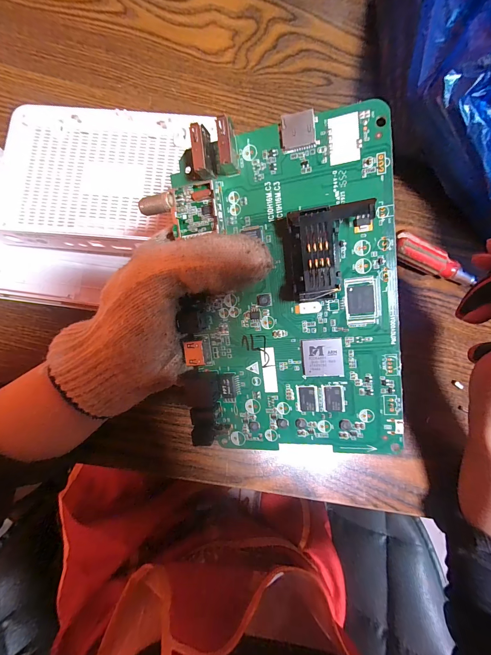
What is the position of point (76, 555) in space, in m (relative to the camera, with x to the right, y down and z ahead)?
(-0.200, 0.270, 0.331)

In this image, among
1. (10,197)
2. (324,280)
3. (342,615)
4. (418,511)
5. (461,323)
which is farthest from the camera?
(342,615)

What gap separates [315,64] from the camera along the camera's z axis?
0.279 metres

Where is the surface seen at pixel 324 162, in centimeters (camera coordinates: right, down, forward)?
(3.6, -7.6, 12.8)

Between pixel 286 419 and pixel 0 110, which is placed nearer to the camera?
pixel 286 419

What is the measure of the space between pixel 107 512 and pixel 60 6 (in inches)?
20.42

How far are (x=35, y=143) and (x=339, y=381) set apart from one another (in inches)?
11.38

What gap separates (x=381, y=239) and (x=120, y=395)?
0.519 feet

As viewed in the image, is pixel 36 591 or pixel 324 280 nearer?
pixel 324 280

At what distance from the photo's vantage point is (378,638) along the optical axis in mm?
402

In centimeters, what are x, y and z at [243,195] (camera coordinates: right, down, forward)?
(-0.1, -6.6, 14.0)

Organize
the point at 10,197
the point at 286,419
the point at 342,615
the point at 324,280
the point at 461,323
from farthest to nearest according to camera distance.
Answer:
the point at 342,615
the point at 461,323
the point at 10,197
the point at 286,419
the point at 324,280

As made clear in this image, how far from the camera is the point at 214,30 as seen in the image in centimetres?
26.9

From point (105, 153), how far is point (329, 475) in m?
0.322

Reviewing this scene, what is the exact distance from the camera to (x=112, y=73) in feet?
0.833

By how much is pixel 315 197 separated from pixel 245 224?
0.036m

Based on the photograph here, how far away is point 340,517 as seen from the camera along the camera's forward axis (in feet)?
1.598

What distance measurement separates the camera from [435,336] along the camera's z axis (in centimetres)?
26.1

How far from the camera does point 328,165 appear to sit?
12.8 cm

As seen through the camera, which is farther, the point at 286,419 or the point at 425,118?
the point at 425,118

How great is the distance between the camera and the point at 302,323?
5.64 inches

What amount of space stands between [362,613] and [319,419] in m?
0.493

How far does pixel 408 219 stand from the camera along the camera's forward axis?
0.271m
